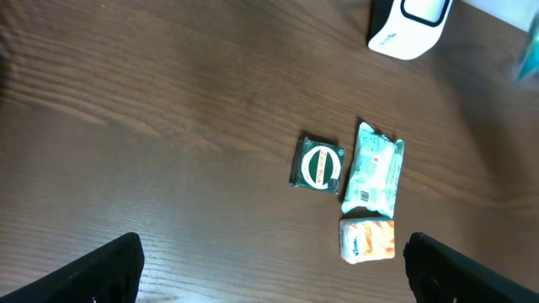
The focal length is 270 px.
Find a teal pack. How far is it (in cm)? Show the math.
Position in the image: (376, 164)
Edge pixels: (368, 209), (380, 135)
Apparent size = √((380 - 368)² + (209 - 135)²) = 75 px
Real size ≈ 10.4 cm
Depth = focal length × real size / apparent size = 270 × 10.4 / 75 = 37.4 cm
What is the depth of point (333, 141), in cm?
39.5
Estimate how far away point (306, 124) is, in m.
0.384
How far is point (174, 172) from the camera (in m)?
0.333
